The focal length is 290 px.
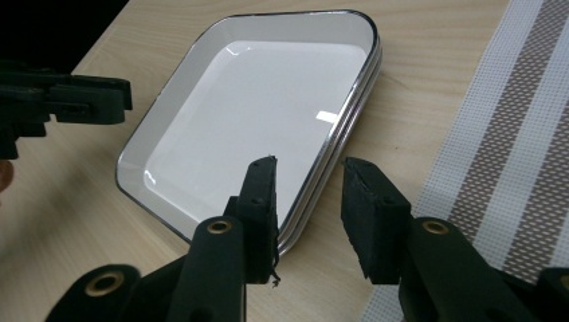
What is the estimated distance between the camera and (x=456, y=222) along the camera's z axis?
12.2 centimetres

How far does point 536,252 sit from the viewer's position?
106 mm

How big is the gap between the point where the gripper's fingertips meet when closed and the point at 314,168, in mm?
18

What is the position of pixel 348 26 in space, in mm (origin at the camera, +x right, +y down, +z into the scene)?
(37, -78, 168)

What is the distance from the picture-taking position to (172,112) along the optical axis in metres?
0.228

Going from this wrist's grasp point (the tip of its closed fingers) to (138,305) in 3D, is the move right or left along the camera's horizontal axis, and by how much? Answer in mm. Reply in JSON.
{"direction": "left", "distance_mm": 37}

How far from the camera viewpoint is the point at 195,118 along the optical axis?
9.01 inches

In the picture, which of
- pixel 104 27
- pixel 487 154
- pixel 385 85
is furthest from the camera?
pixel 104 27

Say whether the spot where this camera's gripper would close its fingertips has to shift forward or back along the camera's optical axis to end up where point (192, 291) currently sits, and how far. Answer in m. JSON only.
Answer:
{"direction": "back", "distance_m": 0.060}

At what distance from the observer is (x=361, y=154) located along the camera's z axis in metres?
0.156

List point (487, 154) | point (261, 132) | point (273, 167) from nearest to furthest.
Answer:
point (273, 167)
point (487, 154)
point (261, 132)

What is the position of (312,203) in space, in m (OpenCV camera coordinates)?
(0.013, 0.020, 0.134)

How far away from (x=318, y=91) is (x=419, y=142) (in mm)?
68

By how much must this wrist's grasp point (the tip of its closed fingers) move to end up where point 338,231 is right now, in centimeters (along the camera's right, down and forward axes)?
(1.8, 2.8, 3.1)

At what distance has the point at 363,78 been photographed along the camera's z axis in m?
0.140

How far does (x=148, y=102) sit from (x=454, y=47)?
25.9 centimetres

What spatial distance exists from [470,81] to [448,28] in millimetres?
40

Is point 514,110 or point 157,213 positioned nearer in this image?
point 514,110

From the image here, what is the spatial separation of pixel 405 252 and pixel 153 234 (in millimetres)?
185

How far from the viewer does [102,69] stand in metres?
0.378

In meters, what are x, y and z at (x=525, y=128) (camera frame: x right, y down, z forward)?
(0.104, -0.014, 0.125)

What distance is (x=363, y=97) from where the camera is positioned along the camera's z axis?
144mm

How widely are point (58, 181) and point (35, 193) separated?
1.48 inches

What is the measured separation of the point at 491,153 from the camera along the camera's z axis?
0.415 feet

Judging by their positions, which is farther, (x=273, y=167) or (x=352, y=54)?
(x=352, y=54)

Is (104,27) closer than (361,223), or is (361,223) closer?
(361,223)

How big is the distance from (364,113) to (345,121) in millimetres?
34
